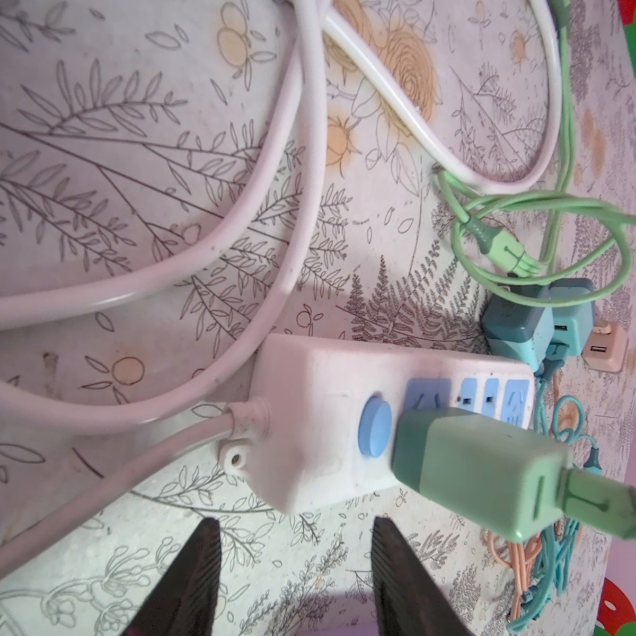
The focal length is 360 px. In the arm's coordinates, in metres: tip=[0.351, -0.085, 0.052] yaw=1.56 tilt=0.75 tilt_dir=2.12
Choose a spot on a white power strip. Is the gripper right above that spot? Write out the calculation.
White power strip: pixel (308, 467)
Going straight down, the gripper lands at: (269, 504)
Offset right in the image ~ 0.010 m
Offset up in the image ~ 0.010 m
Image right, in the arm's axes = (cos(yaw), sin(yaw)) = (cos(1.56), sin(1.56)) = (0.011, 1.000)
Image up, in the arm's axes = (-sin(yaw), cos(yaw)) = (-1.000, 0.011)
Move = offset right * image right + offset up * image up = 0.010 * (0.011, 1.000) + 0.010 * (-1.000, 0.011) = (-0.010, 0.010) m
New position = tip + move = (0.351, -0.085) + (-0.010, 0.010) = (0.341, -0.075) m
Length of the move = sqrt((-0.010)**2 + 0.010**2) = 0.014 m
Lined up (within 0.02 m)? 0.014 < 0.02, so yes
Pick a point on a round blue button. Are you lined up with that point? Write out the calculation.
Round blue button: pixel (374, 420)
Going straight down, the gripper lands at: (269, 504)
Offset right in the image ~ 0.036 m
Offset up in the image ~ 0.019 m
Image right, in the arm's axes = (cos(yaw), sin(yaw)) = (cos(1.56), sin(1.56)) = (0.011, 1.000)
Image up, in the arm's axes = (-sin(yaw), cos(yaw)) = (-1.000, 0.011)
Move = offset right * image right + offset up * image up = 0.036 * (0.011, 1.000) + 0.019 * (-1.000, 0.011) = (-0.019, 0.036) m
New position = tip + move = (0.351, -0.085) + (-0.019, 0.036) = (0.332, -0.049) m
Length of the move = sqrt((-0.019)**2 + 0.036**2) = 0.041 m
Lined up (within 0.02 m)? 0.041 >= 0.02, so no
